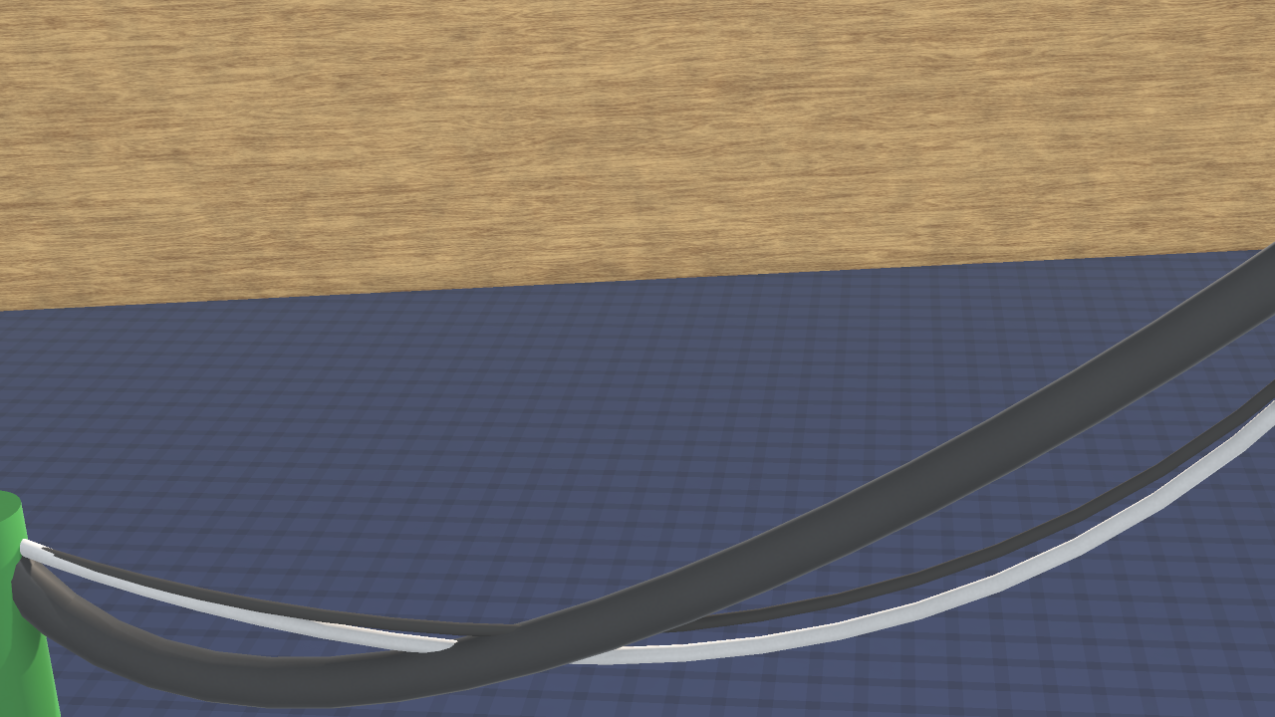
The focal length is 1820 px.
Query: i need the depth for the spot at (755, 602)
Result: 2.36 metres
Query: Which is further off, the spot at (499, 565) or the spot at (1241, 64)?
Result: the spot at (1241, 64)
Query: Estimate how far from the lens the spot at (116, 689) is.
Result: 2.23 metres
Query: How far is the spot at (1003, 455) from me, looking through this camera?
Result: 0.39 metres
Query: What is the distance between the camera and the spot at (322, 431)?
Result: 2.92 metres
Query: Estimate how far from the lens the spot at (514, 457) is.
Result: 2.80 metres
